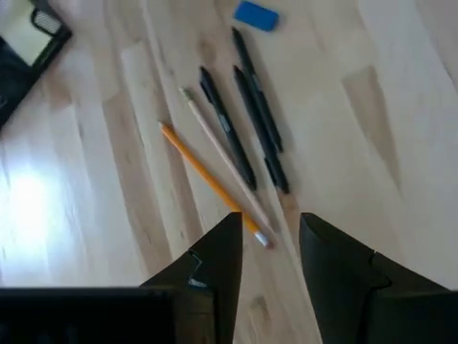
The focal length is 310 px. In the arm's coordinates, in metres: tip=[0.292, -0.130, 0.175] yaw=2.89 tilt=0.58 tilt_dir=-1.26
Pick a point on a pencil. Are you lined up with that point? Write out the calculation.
Pencil: pixel (168, 133)
Spot straight below the gripper: (328, 220)
Offset right in the image ~ -0.170 m
Offset up in the image ~ 0.097 m
Image right, in the arm's axes = (cos(yaw), sin(yaw)) = (cos(2.89), sin(2.89)) = (-0.969, 0.249)
Image up, in the arm's axes = (-sin(yaw), cos(yaw)) = (-0.249, -0.969)
Move = offset right * image right + offset up * image up = -0.170 * (-0.969, 0.249) + 0.097 * (-0.249, -0.969) = (0.141, -0.136) m
Target = tip + move = (0.292, -0.130) + (0.141, -0.136) = (0.433, -0.266) m
Distance to move = sqrt(0.141**2 + (-0.136)**2) = 0.196 m
Lined up (within 0.02 m)? 0.196 >= 0.02, so no
